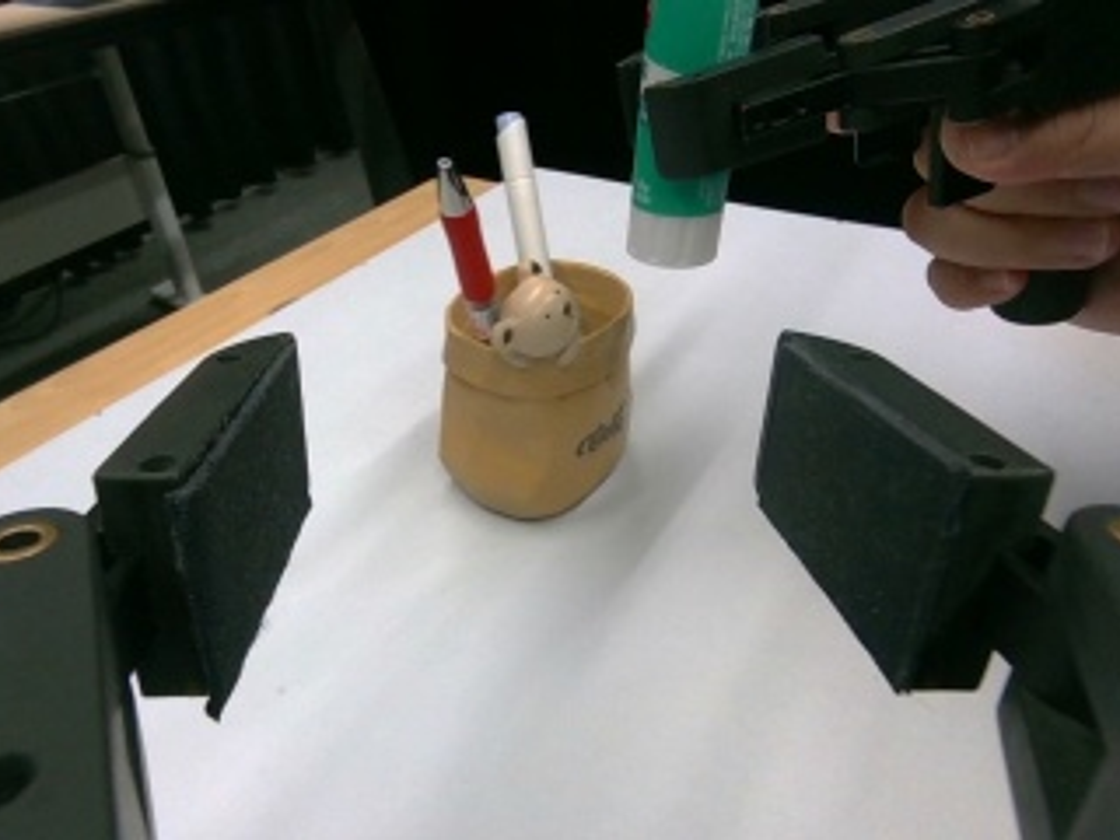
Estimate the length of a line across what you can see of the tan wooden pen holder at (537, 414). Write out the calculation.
True size ≈ 7.2 cm
Edges: (446, 384), (628, 392)
Apparent size = √((628 - 446)² + (392 - 384)²) = 182 px
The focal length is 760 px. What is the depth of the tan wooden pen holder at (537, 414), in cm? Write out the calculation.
Distance from the camera = focal length × true size / apparent size = 760 × 7.2 / 182 = 30.1 cm
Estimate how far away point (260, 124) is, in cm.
246.0
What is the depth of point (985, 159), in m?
0.18
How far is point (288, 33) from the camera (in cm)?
243.6
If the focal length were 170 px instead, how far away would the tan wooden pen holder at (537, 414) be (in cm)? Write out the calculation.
Distance from the camera = focal length × true size / apparent size = 170 × 7.2 / 182 = 6.7 cm
